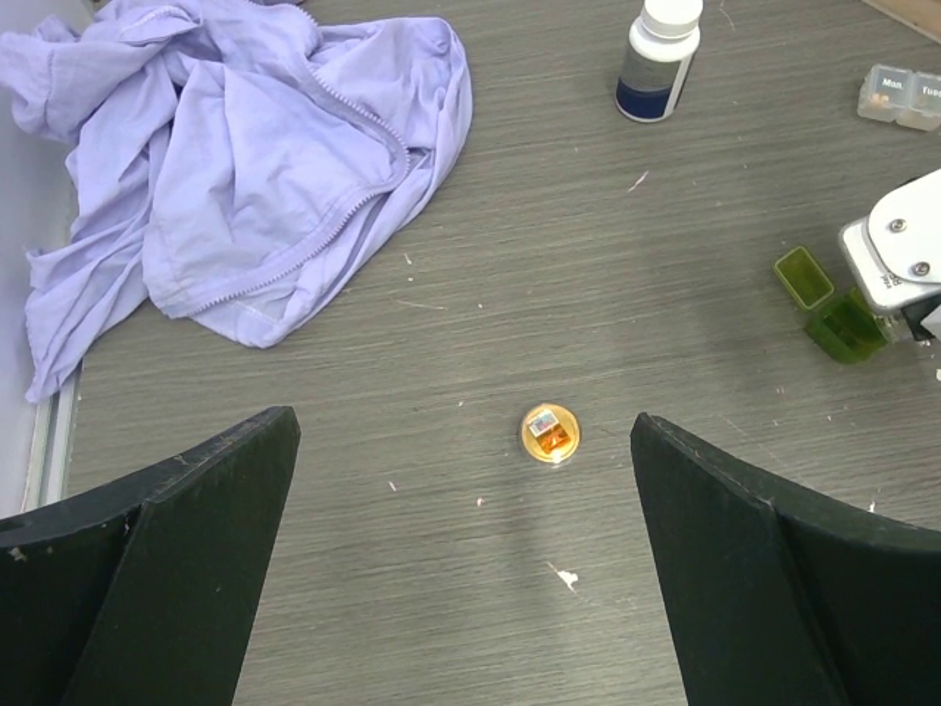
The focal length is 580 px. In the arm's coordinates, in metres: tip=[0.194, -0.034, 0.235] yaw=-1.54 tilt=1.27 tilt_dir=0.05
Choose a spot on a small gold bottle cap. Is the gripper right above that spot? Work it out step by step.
Small gold bottle cap: pixel (550, 434)
Going straight down, the gripper lands at: (487, 521)
Gap right in the image ≈ 0.040 m
Gap up in the image ≈ 0.051 m
Image right, in the arm's axes = (cos(yaw), sin(yaw)) = (cos(-1.54), sin(-1.54)) = (0.031, -1.000)
Image up, in the arm's axes = (-sin(yaw), cos(yaw)) = (1.000, 0.031)
Move = gap right · image right + gap up · image up = 0.040 · (0.031, -1.000) + 0.051 · (1.000, 0.031) = (0.052, -0.038) m
Target = tip + move = (0.194, -0.034) + (0.052, -0.038) = (0.246, -0.072) m
Distance to move = √(0.052² + (-0.038)²) = 0.064 m
Lined up (within 0.02 m)? 0.064 ≥ 0.02, so no
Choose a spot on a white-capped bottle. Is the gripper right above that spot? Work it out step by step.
White-capped bottle: pixel (665, 33)
Going straight down, the gripper lands at: (487, 521)
Gap right in the image ≈ 0.125 m
Gap up in the image ≈ 0.311 m
Image right, in the arm's axes = (cos(yaw), sin(yaw)) = (cos(-1.54), sin(-1.54)) = (0.031, -1.000)
Image up, in the arm's axes = (-sin(yaw), cos(yaw)) = (1.000, 0.031)
Move = gap right · image right + gap up · image up = 0.125 · (0.031, -1.000) + 0.311 · (1.000, 0.031) = (0.315, -0.115) m
Target = tip + move = (0.194, -0.034) + (0.315, -0.115) = (0.509, -0.149) m
Distance to move = √(0.315² + (-0.115)²) = 0.335 m
Lined up (within 0.02 m)? 0.335 ≥ 0.02, so no
